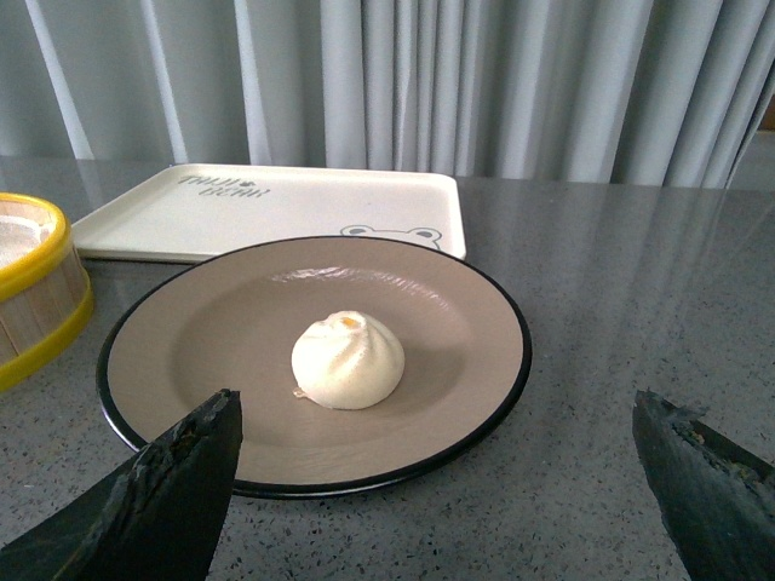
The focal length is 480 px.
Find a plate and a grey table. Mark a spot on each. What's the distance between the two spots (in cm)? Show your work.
Plate: at (183, 340), depth ≈ 27.4 cm
Grey table: at (630, 279), depth ≈ 42.4 cm
Offset across the image ≈ 33.3 cm
Depth offset = 42.4 - 27.4 = 15.0 cm
Distance = sqrt(offset across the image^2 + depth offset^2) = sqrt(33.3^2 + 15.0^2) = 36.5 cm
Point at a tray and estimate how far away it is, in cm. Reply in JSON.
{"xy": [268, 206], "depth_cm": 56.4}
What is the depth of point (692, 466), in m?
0.08
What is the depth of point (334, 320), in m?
0.25
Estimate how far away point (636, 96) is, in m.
0.63
